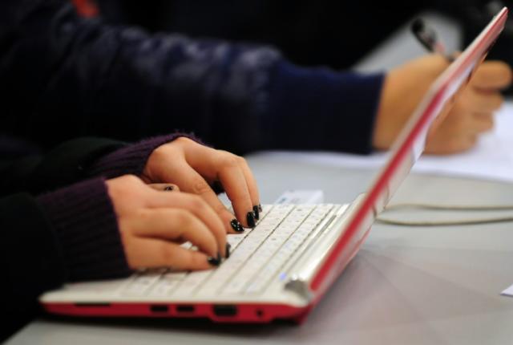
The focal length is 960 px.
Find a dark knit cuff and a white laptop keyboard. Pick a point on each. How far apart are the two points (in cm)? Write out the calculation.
Dark knit cuff: pixel (321, 110), depth ≈ 95.5 cm
White laptop keyboard: pixel (243, 258), depth ≈ 59.7 cm
Difference across the image ≈ 13.6 cm
Depth difference = 95.5 − 59.7 = 35.8 cm
Distance = √(difference across the image² + depth difference²) = √(13.6² + 35.8²) = 38.3 cm
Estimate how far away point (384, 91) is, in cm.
94.7
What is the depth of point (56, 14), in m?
1.008
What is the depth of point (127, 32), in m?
1.028
